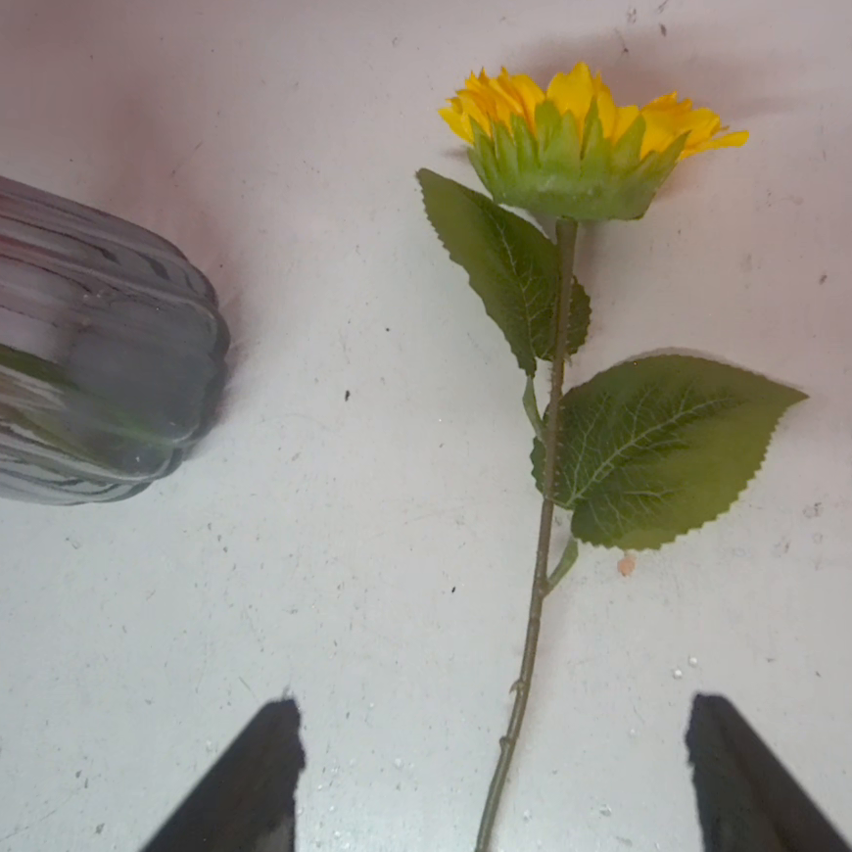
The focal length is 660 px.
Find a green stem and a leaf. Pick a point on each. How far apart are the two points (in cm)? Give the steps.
Green stem: pixel (567, 228), depth ≈ 22.7 cm
Leaf: pixel (665, 428), depth ≈ 22.2 cm
Gap across the image ≈ 7.2 cm
Depth gap = 22.7 - 22.2 = 0.5 cm
Straight-line distance = √(gap across the image² + depth gap²) = √(7.2² + 0.5²) = 7.2 cm
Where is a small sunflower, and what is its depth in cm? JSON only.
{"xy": [567, 155], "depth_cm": 19.9}
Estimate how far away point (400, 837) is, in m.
0.225
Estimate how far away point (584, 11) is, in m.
0.277
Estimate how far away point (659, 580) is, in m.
0.225
